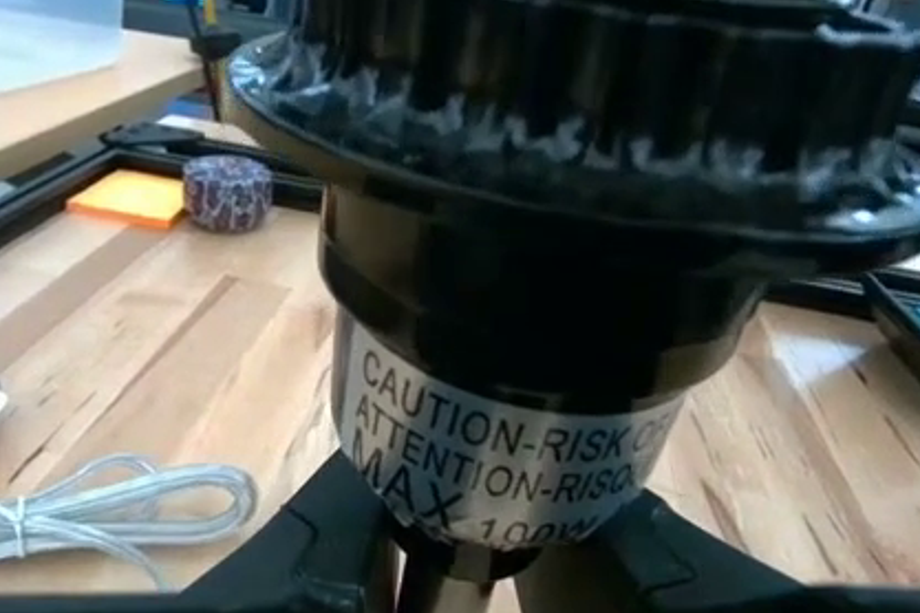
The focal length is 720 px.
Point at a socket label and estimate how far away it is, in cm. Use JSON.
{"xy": [508, 477], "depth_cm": 6.4}
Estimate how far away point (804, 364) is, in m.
0.39
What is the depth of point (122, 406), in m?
0.28
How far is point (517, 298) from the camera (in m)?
0.06
